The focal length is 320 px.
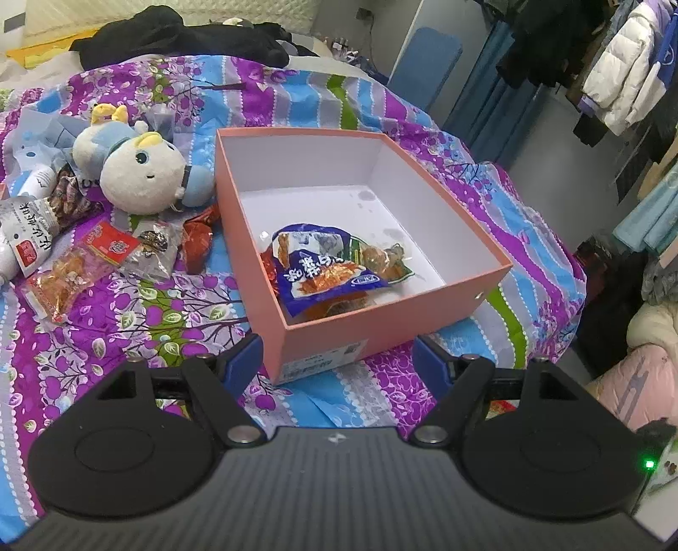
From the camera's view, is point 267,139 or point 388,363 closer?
point 388,363

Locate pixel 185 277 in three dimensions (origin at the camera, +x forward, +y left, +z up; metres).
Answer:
(0.364, 0.191, -0.014)

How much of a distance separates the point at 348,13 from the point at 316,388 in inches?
89.38

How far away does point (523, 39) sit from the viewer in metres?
0.901

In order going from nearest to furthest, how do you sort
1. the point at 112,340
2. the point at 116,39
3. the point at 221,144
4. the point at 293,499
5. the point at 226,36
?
the point at 293,499 → the point at 112,340 → the point at 221,144 → the point at 116,39 → the point at 226,36

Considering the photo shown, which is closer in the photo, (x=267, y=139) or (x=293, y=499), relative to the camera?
(x=293, y=499)

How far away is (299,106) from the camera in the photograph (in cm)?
69.7

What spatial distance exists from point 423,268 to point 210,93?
57.4 cm

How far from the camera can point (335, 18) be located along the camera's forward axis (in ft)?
5.377

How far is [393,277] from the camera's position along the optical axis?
422 mm

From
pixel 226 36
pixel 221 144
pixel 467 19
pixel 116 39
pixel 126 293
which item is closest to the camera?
pixel 126 293

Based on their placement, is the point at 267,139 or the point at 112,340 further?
the point at 267,139

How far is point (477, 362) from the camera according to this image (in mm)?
98

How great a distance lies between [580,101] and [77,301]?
146.5 cm

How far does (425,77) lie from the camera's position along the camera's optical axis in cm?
154.7

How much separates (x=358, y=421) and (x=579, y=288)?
68.9cm

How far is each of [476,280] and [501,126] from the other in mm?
2196

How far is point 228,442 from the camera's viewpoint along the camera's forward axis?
2.21 inches

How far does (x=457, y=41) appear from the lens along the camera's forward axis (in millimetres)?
1323

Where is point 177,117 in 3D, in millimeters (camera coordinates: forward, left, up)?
(549, 335, 310)

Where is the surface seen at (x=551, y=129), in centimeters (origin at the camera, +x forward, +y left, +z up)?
(171.5, -151.6, 96.5)

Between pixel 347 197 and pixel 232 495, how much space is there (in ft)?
1.856

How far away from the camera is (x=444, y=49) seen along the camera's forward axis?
138.9 centimetres
